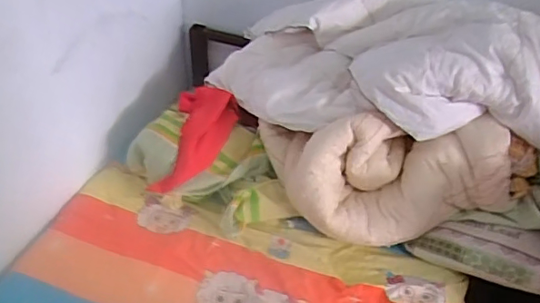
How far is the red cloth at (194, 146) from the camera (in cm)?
133.4
